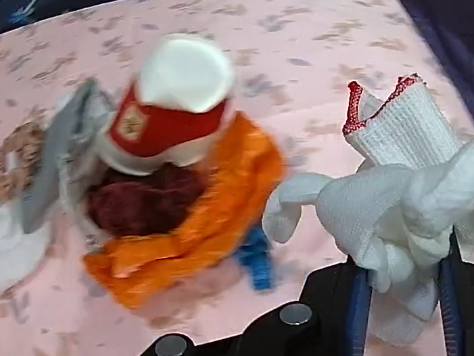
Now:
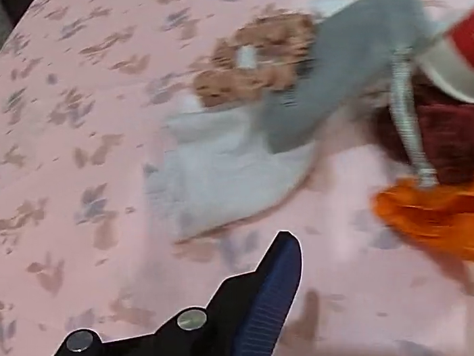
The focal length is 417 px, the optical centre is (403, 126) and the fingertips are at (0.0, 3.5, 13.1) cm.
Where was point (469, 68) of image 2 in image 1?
[125, 153]
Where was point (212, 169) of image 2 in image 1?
out of view
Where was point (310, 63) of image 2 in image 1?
[39, 164]
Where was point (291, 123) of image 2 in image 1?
[28, 213]
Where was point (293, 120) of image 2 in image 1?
[29, 210]
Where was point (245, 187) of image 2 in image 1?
[13, 262]
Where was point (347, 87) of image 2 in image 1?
[55, 181]
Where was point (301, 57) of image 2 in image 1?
[31, 161]
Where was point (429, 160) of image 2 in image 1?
[107, 229]
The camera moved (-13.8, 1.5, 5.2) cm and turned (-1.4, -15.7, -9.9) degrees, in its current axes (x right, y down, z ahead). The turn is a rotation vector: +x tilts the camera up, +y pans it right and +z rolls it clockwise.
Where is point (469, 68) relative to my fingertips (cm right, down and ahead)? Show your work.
Match in image 1: (125, 153)
Lens distortion: too large to triangulate
Depth ≈ 20.0 cm
Right of the camera = (x − centre x) × depth ÷ focal length = (469 − 403) × 20.0 ÷ 417 = 3.2 cm
Down from the camera = (y − centre y) × depth ÷ focal length = (68 − 126) × 20.0 ÷ 417 = -2.8 cm
Offset = (right, down, depth) − fingertips = (3.2, -2.8, 20.0) − (0.0, 3.5, 13.1) = (3.2, -6.3, 6.9) cm
Would the fingertips close on that exact spot? no
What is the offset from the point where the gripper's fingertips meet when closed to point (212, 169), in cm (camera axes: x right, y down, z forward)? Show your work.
Match in image 1: out of view, so can't triangulate
Depth ≈ 18.9 cm
Right of the camera ≈ -9.4 cm
Down from the camera ≈ 2.1 cm
Offset = (right, down, depth) − fingertips = (-9.4, 2.1, 18.9) − (0.0, 3.5, 13.1) = (-9.4, -1.4, 5.8) cm
Would the fingertips close on that exact spot? no
